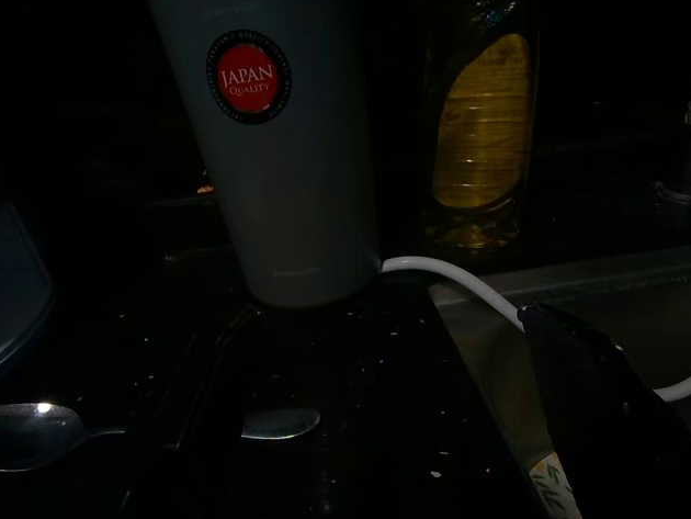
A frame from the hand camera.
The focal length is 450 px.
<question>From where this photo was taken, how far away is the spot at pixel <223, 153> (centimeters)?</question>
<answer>The spot at pixel <223, 153> sits about 26.6 centimeters away.</answer>
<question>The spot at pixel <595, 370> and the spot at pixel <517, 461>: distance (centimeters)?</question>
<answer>Straight line: 15.1 centimeters.</answer>
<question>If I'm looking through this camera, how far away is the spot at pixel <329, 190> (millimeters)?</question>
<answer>It's roughly 281 millimeters from the lens.</answer>
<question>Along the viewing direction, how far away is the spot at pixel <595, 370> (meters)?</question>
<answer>0.074 meters.</answer>
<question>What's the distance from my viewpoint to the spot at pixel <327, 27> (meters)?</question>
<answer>I'd estimate 0.237 meters.</answer>
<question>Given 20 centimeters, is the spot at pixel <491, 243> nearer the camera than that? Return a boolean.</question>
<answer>False</answer>
